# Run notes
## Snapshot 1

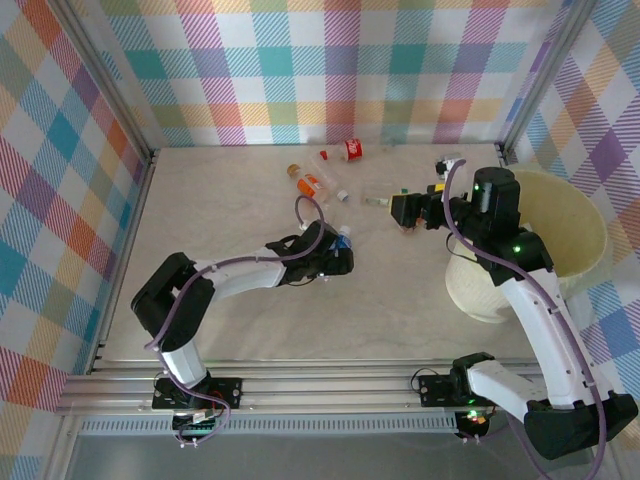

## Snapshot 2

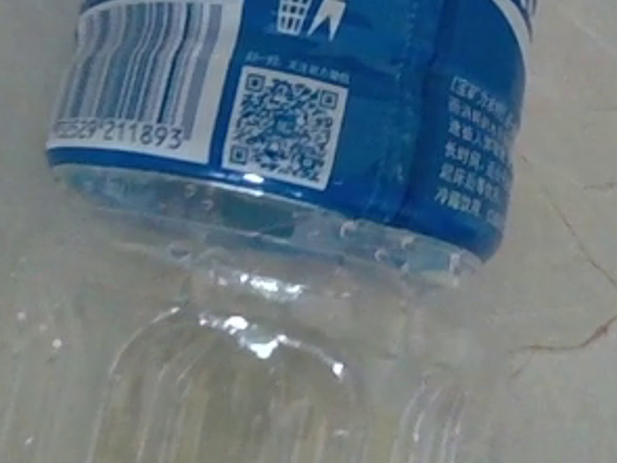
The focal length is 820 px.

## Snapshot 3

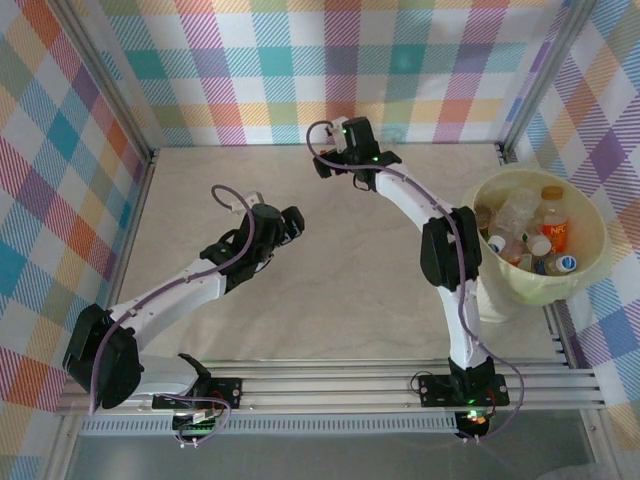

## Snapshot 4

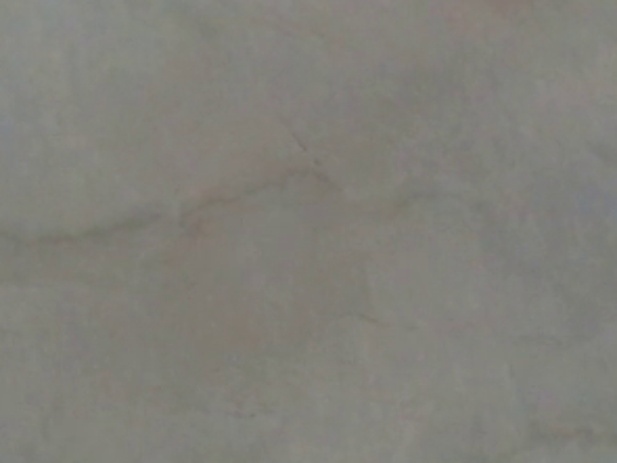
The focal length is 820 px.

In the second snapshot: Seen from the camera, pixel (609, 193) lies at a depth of 18 centimeters.
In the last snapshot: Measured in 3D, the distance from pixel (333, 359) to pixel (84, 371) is 10 centimeters.
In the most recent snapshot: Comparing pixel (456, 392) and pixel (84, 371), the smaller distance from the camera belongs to pixel (84, 371).
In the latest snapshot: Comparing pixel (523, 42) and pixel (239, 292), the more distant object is pixel (523, 42).
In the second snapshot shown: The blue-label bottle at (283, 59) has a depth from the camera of 9 centimeters.
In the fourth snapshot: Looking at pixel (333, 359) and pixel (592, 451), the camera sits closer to pixel (333, 359).
